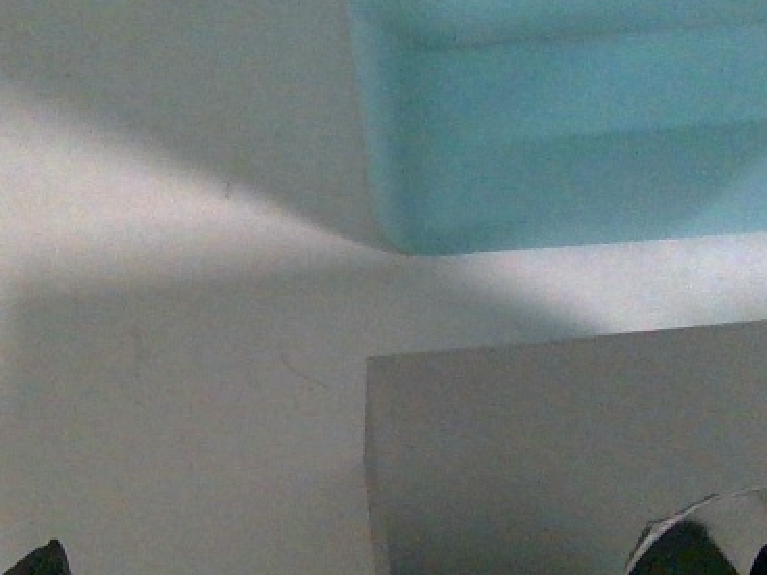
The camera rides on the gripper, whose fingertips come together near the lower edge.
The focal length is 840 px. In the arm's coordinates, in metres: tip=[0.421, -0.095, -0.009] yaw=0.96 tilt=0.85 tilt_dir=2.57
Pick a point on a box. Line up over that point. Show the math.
Box: pixel (605, 55)
Where the gripper would land: (389, 555)
Error right in the picture ≈ 0.026 m
Error up in the picture ≈ 0.059 m
Picture right, in the arm's axes = (cos(yaw), sin(yaw)) = (cos(0.96), sin(0.96)) = (0.574, 0.819)
Picture up, in the arm's axes = (-sin(yaw), cos(yaw)) = (-0.819, 0.574)
Move = error right · picture right + error up · picture up = 0.026 · (0.574, 0.819) + 0.059 · (-0.819, 0.574) = (-0.033, 0.055) m
Goal = tip + move = (0.421, -0.095) + (-0.033, 0.055) = (0.388, -0.040) m
Length of the move = √((-0.033)² + 0.055²) = 0.064 m
Lined up to begin with (within 0.02 m)? 0.064 ≥ 0.02, so no
